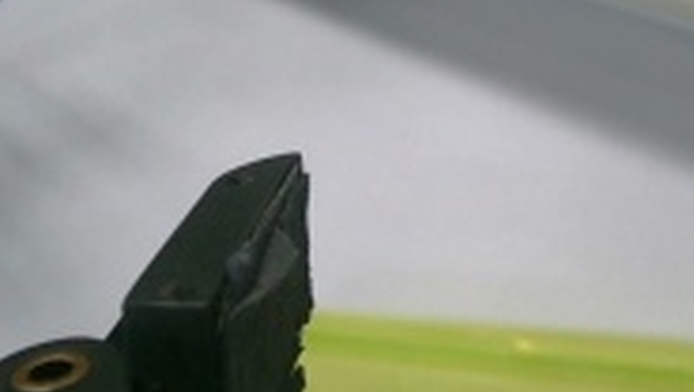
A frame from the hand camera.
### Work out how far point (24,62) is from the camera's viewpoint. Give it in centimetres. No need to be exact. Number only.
49

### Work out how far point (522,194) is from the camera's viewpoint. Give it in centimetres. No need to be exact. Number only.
27

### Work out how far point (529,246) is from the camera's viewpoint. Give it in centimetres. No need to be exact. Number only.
26

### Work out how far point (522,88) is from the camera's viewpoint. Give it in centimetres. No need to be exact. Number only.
29

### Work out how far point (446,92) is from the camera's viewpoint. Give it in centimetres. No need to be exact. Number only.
31

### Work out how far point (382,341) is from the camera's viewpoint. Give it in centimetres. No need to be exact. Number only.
26

